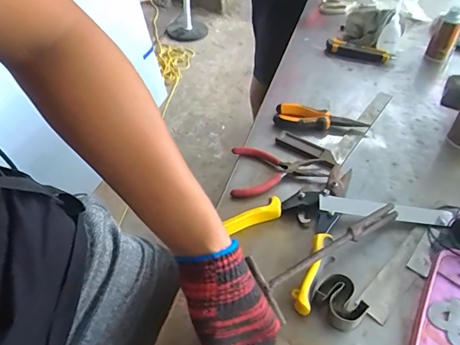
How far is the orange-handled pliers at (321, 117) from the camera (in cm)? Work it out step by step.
Opposite edges: (273, 116), (370, 125)
Real size across the line of sight ≈ 16.8 cm
Size in the image = √((370 − 273)² + (125 − 116)²) = 97 px
Focal length ≈ 380 px
Distance from the camera = focal length × real size ÷ size in the image = 380 × 16.8 ÷ 97 = 65.8 cm
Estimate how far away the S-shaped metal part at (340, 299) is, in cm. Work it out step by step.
Opposite edges: (324, 279), (357, 327)
Real size across the line of sight ≈ 6.4 cm
Size in the image = √((357 − 324)² + (327 − 279)²) = 58 px
Distance from the camera = focal length × real size ÷ size in the image = 380 × 6.4 ÷ 58 = 41.9 cm
